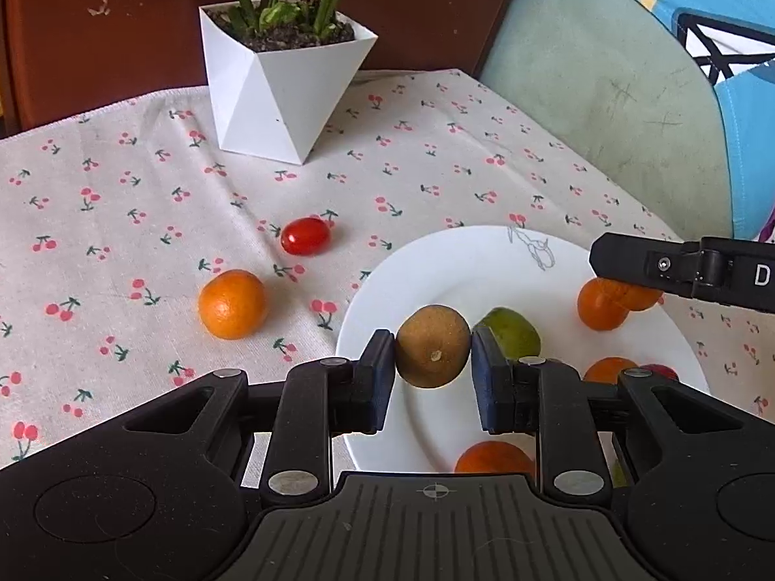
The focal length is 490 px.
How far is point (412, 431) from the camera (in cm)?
18.6
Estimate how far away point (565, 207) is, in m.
0.35
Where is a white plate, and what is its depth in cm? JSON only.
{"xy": [436, 269], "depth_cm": 25.2}
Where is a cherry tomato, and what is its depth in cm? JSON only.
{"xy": [305, 235], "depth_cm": 24.1}
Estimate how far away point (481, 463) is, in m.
0.16
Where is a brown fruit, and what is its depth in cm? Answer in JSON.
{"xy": [433, 344], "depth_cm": 14.0}
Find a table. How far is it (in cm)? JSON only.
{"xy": [110, 191], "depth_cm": 23.3}
